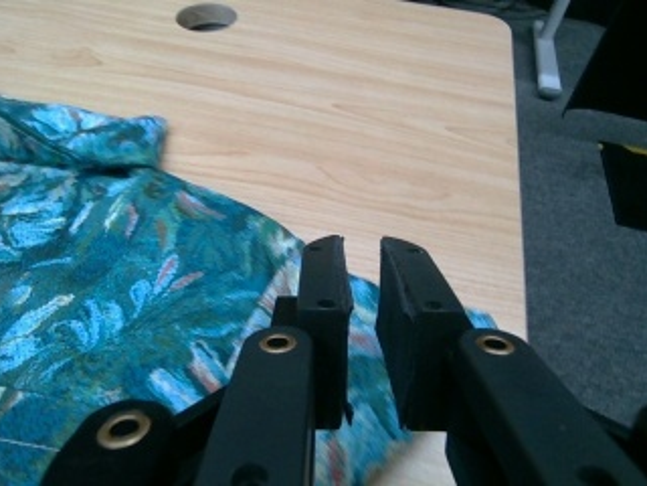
Operator: Of the spot at pixel <162, 193> and the spot at pixel <94, 84>, which one is farther from the camera?
Robot: spot at pixel <94, 84>
Operator: i need the depth for the spot at pixel <112, 355>
Use m. Number only.
Robot: 0.177
Operator: Could you work out the distance between the spot at pixel <623, 193> and the spot at pixel <476, 225>? Use m. Number only.
Robot: 1.101
Operator: The spot at pixel <94, 84> is how far from the spot at pixel <508, 146>? Use m. Number only.
Robot: 0.278
Operator: If you measured straight from the spot at pixel <548, 61> to the spot at pixel <112, 355> with a ruler, what would you get? Use m. Number only.
Robot: 1.653
Operator: Depth reading at the spot at pixel <548, 61>? Use m. Number only.
Robot: 1.450
